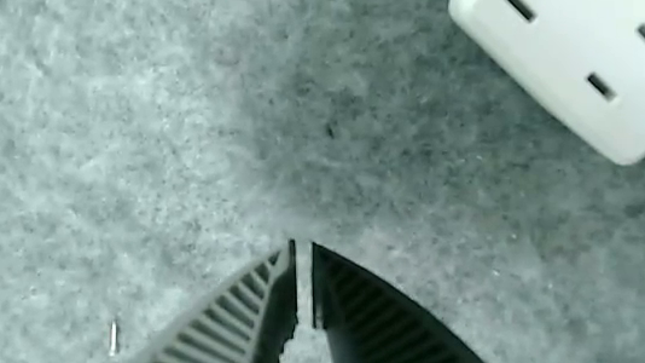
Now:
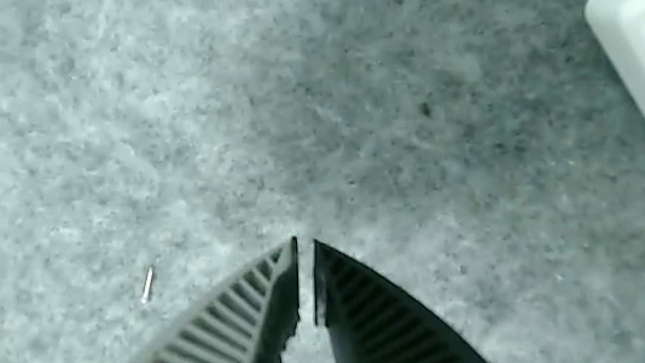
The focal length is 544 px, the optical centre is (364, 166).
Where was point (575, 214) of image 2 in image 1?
[496, 207]
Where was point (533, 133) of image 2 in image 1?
[435, 135]
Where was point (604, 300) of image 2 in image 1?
[547, 290]
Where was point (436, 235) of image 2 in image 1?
[367, 249]
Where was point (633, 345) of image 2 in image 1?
[589, 332]
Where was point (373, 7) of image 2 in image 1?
[263, 45]
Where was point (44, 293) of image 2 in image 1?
[27, 359]
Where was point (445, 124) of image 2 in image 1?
[350, 141]
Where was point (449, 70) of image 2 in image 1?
[345, 90]
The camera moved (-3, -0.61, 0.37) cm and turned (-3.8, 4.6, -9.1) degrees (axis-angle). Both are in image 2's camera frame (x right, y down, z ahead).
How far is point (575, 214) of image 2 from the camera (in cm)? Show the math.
In image 1: (496, 207)
Lens distortion: small
With the camera's turn undone = (496, 207) rotated by (3.8, -4.6, 9.1) degrees = (445, 187)
Disparity in x = 445 - 575 = -130 px
Pixels from centre = 445 - 364 = 81 px
Depth = (focal length * move right - pixels from centre * move ahead) / disparity = (544 * (-3) - 81 * 0.37) / (-130) = (-1632 - 29.97) / (-130) = -1661.97 / (-130) = 12.8 cm
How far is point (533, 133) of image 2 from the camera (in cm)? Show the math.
In image 1: (435, 135)
Lens distortion: small
With the camera's turn undone = (435, 135) rotated by (3.8, -4.6, 9.1) degrees = (398, 107)
Disparity in x = 398 - 533 = -135 px
Pixels from centre = 398 - 364 = 34 px
Depth = (focal length * move right - pixels from centre * move ahead) / disparity = (544 * (-3) - 34 * 0.37) / (-135) = (-1632 - 12.58) / (-135) = -1644.58 / (-135) = 12.2 cm
